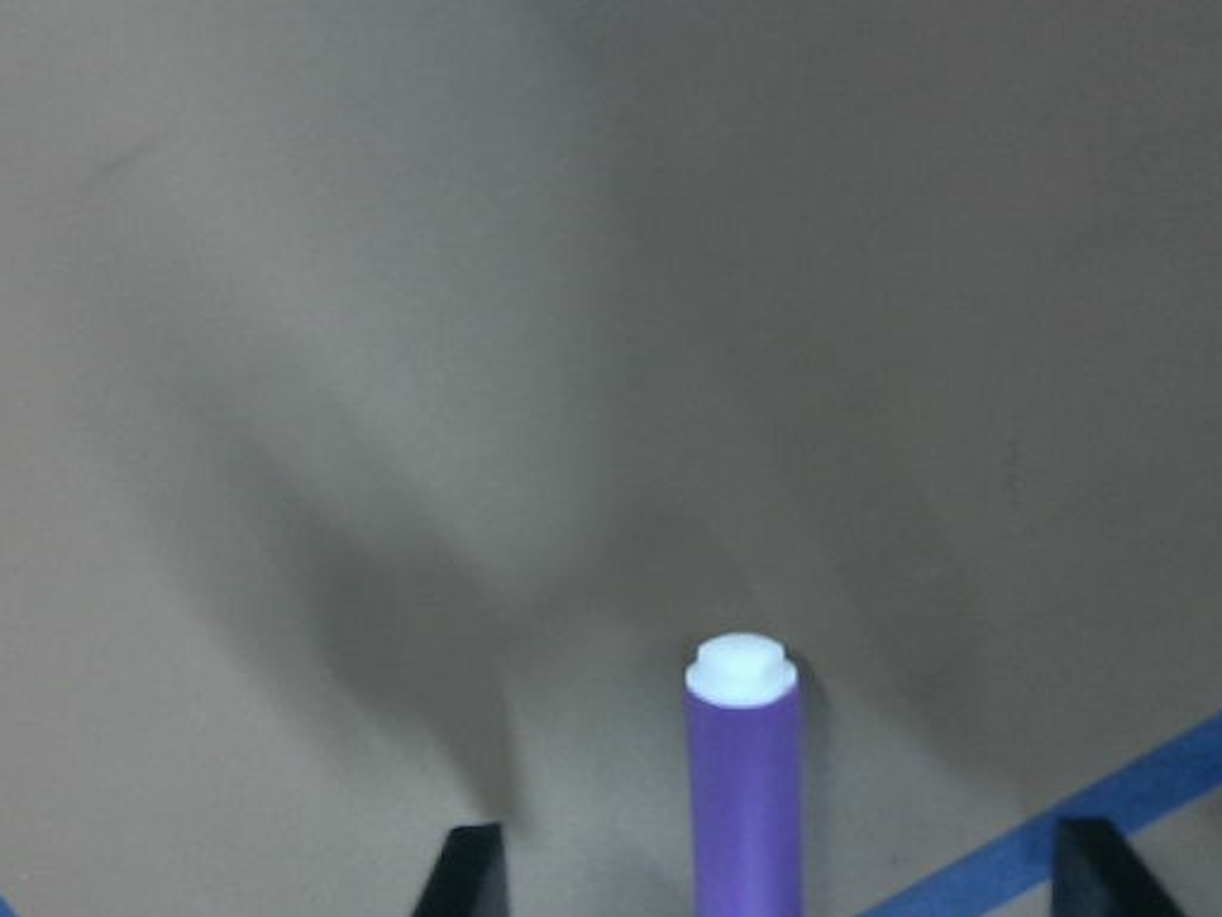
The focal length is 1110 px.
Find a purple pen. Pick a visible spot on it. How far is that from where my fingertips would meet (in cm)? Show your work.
Where the fingertips would meet: at (774, 864), depth ≈ 16.0 cm
Purple pen: at (743, 684), depth ≈ 15.0 cm
Forward = object depth - fingertip depth = 15.0 - 16.0 = -1.0 cm
Right of the fingertips ≈ -0.5 cm
Down from the fingertips ≈ -2.8 cm
Straight-line distance = √(forward² + right² + down²) = √((-1.0)² + (-0.5)² + (-2.8)²) = 3.0 cm
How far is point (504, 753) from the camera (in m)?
0.166
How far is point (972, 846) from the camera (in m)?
0.164
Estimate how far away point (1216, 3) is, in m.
0.140
